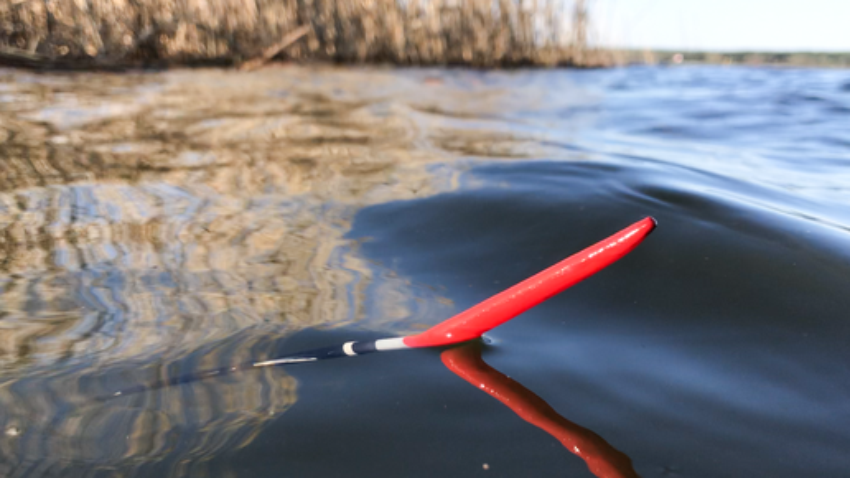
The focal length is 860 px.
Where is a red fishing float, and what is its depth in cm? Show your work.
Pixel: (470, 317)
Endpoints: (119, 391), (653, 228)
Size in the image = √((653 − 119)² + (391 − 228)²) = 558 px
Real size ≈ 17.0 cm
Distance from the camera = focal length × real size / size in the image = 860 × 17.0 / 558 = 26.2 cm
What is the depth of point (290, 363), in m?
0.282
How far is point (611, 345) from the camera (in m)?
0.306
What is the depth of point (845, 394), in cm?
27.4
